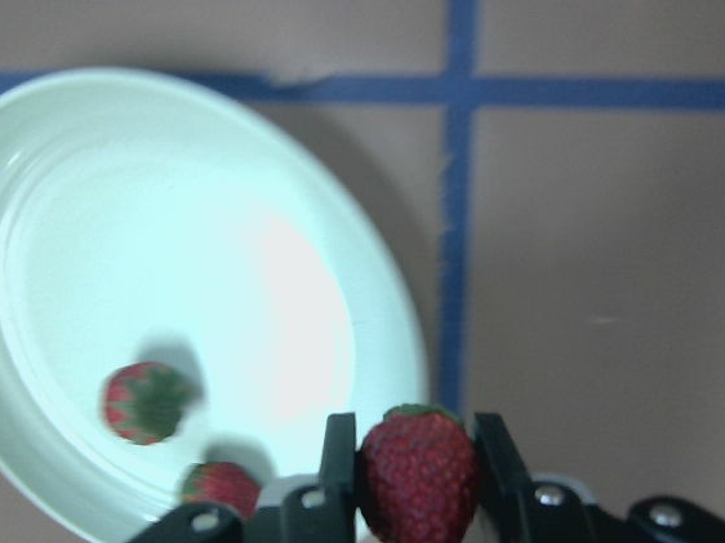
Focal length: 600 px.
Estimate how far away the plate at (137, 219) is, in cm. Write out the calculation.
Real span ≈ 15.4 cm
Edge pixels: (73, 71), (222, 457)
Span in the image = √((222 − 73)² + (457 − 71)²) = 414 px
Distance = focal length × real span / span in the image = 600 × 15.4 / 414 = 22.3 cm
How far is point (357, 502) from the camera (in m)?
0.136
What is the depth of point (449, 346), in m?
0.217
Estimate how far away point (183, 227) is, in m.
0.221
